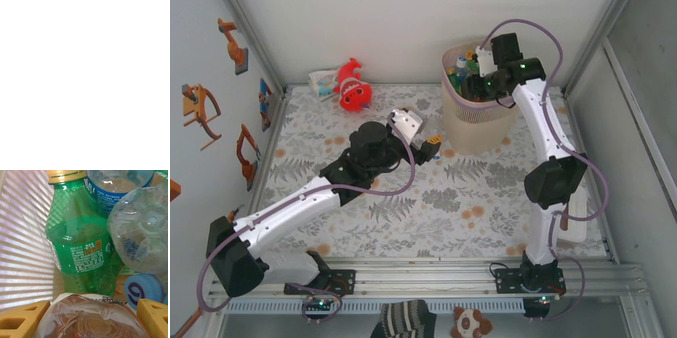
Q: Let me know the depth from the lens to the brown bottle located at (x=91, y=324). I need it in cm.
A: About 6.1 centimeters.
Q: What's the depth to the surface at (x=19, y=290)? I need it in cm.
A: About 12.2 centimeters.
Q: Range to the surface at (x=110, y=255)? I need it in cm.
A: About 13.3 centimeters.
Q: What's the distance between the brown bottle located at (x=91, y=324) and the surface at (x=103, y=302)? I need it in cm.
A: About 1.2 centimeters.
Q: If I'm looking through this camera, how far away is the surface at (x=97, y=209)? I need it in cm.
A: About 11.4 centimeters.
